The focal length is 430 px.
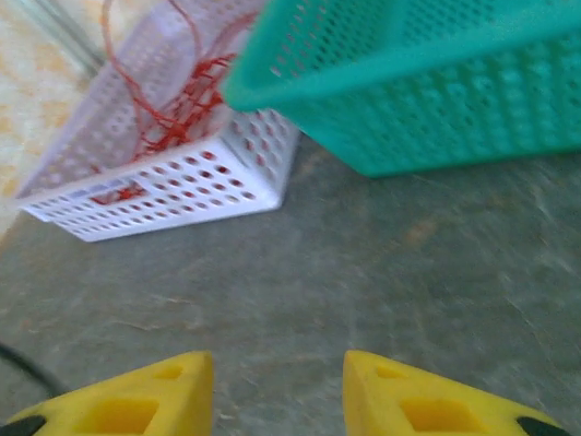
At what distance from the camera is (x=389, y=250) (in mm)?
244

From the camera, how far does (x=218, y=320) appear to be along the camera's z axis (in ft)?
0.910

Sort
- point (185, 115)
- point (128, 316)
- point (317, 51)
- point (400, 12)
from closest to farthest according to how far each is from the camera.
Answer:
point (317, 51) → point (128, 316) → point (400, 12) → point (185, 115)

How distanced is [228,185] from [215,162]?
0.084 ft

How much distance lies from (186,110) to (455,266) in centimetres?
36.4

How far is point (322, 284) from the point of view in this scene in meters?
0.253

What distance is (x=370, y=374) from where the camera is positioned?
0.079m

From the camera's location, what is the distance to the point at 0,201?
2.024 feet

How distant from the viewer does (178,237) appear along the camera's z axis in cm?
35.5

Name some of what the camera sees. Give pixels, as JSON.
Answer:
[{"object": "black strand", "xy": [6, 353]}]

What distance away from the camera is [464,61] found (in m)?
0.153

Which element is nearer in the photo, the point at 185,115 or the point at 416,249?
the point at 416,249

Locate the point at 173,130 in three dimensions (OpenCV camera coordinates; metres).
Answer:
(-0.129, -0.096, 0.462)

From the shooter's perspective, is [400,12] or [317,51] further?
[400,12]

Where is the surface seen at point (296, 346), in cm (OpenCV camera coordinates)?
(0.3, 7.1, 23.7)

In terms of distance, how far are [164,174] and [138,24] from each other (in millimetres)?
335

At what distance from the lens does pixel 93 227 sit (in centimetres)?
38.7

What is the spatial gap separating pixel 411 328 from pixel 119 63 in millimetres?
449
